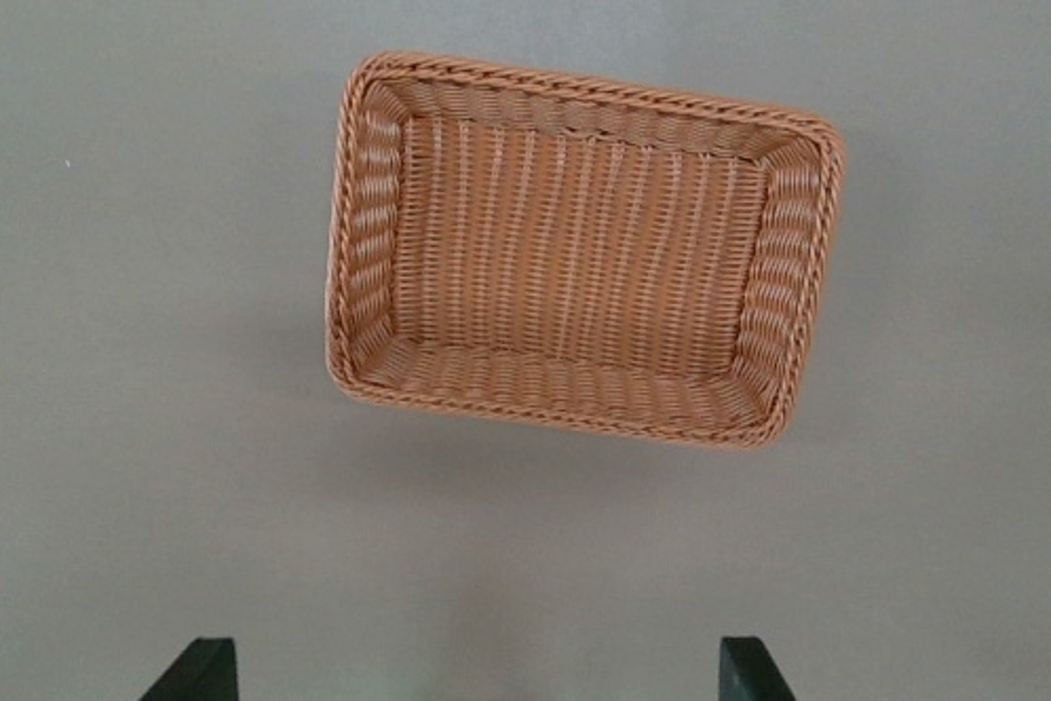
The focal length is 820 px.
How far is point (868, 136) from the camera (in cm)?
60.7
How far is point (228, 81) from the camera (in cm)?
59.1
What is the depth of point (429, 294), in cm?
63.0
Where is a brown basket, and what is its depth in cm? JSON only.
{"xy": [575, 252], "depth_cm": 62.3}
